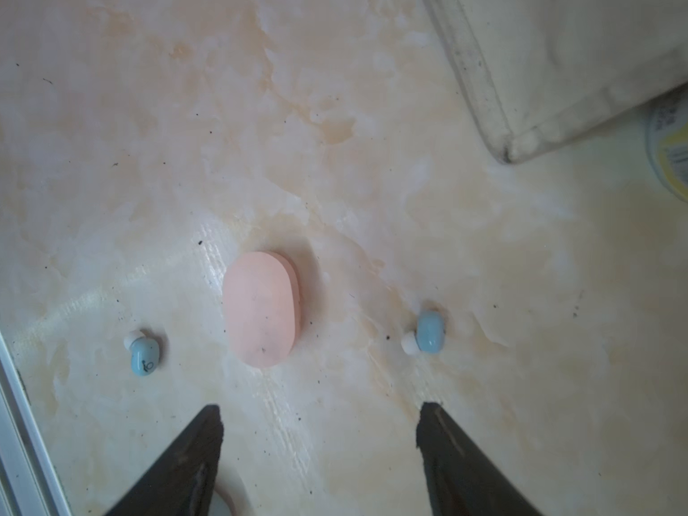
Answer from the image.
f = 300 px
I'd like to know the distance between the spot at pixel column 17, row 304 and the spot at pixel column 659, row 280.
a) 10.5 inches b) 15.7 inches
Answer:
b) 15.7 inches
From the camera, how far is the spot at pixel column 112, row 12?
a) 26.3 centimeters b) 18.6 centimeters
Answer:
b) 18.6 centimeters
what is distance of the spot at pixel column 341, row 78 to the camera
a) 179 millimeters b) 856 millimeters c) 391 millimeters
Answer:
a) 179 millimeters
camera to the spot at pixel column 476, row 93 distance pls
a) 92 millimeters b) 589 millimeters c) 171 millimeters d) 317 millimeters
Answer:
c) 171 millimeters
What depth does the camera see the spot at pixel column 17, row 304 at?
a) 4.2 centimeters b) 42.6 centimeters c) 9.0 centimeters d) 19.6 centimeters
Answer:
d) 19.6 centimeters
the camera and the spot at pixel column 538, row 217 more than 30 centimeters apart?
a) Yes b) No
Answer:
b) No
